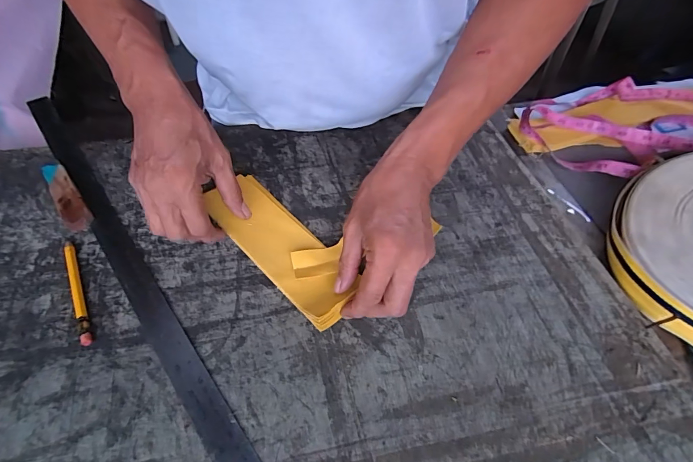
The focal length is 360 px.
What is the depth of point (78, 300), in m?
0.331
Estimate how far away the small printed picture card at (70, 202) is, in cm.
40.3
